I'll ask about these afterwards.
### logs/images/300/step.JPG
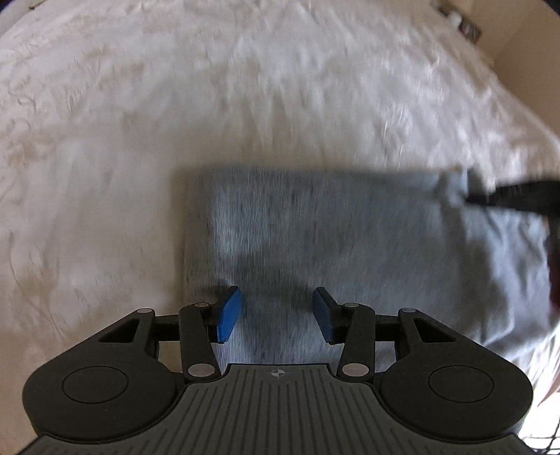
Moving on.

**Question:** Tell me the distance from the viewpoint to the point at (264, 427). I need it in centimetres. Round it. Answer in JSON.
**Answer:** {"value_cm": 4}

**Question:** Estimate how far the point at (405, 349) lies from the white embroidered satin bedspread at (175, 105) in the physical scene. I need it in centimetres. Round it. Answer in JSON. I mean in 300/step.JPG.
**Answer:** {"value_cm": 24}

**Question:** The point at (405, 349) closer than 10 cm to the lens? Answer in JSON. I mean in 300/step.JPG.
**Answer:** {"value": true}

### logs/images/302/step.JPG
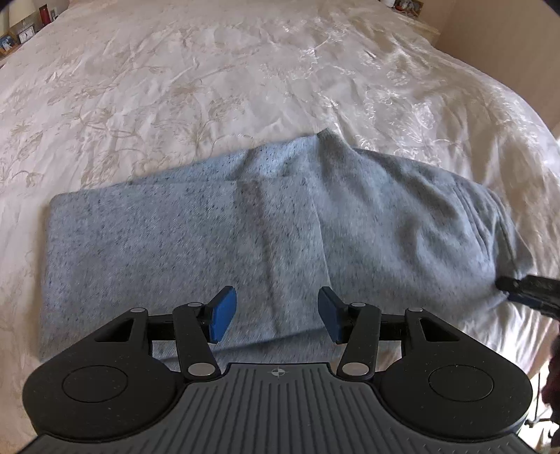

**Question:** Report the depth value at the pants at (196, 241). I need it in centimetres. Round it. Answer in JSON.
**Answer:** {"value_cm": 20}

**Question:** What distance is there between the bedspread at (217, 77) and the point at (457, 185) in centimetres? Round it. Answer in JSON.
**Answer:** {"value_cm": 38}

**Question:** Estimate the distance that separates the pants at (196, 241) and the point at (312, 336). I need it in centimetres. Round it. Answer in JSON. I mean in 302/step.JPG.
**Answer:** {"value_cm": 12}

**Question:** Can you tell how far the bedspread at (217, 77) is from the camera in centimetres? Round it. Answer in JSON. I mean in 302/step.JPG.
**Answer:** {"value_cm": 33}

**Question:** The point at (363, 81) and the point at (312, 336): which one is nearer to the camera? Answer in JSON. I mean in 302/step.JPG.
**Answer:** {"value": "point at (312, 336)"}

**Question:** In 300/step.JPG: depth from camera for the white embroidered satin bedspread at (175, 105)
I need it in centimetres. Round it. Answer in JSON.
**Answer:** {"value_cm": 19}

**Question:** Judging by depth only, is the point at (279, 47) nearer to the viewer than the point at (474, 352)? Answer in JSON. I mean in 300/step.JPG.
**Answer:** {"value": false}

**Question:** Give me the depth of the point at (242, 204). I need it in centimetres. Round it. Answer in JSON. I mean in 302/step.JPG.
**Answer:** {"value_cm": 22}

